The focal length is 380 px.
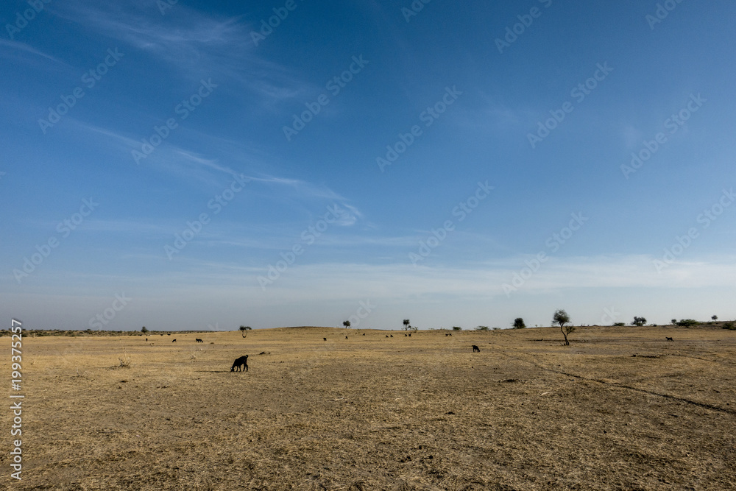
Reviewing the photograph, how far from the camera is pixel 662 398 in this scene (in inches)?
562

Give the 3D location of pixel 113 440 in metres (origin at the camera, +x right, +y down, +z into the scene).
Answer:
(-6.65, 5.10, 9.96)

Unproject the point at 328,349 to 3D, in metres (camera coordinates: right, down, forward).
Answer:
(-4.50, 11.85, 43.50)

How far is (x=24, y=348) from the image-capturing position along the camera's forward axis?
43438 mm

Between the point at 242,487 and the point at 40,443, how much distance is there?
6.62 metres

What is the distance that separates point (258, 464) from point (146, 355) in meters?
33.7

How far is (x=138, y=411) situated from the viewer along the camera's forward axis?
13172 mm

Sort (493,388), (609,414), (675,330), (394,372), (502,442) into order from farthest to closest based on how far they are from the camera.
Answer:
(675,330)
(394,372)
(493,388)
(609,414)
(502,442)

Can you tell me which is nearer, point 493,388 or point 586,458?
point 586,458

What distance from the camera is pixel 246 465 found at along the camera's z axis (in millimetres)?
8117

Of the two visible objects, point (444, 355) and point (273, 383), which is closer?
point (273, 383)

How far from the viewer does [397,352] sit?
37.8 m

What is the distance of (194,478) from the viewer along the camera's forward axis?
7.53 meters

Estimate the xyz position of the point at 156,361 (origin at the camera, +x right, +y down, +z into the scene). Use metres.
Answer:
(-16.50, 9.07, 29.72)

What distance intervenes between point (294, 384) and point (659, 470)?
1502 centimetres

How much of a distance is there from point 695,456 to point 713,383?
41.8ft

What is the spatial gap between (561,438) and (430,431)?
329 cm

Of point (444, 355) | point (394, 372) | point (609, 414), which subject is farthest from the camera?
point (444, 355)

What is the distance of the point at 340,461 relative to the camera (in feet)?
27.3

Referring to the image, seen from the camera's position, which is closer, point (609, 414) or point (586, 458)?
point (586, 458)

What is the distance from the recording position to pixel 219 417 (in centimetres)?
1238

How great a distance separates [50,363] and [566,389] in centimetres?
3261

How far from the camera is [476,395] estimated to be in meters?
15.5
